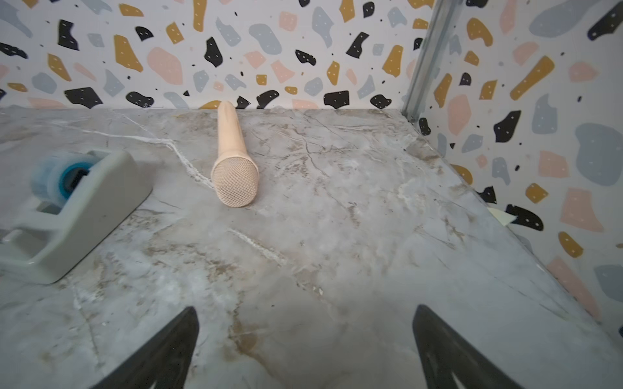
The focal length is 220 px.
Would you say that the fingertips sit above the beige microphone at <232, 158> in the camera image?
No
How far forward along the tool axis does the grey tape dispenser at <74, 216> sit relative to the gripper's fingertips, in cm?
9.2 centimeters
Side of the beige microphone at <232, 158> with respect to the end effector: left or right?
Left
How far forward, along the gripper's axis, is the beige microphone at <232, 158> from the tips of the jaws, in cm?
15.3 centimeters
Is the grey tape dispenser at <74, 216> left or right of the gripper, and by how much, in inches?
7.4 inches to the left
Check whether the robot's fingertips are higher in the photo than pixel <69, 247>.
No
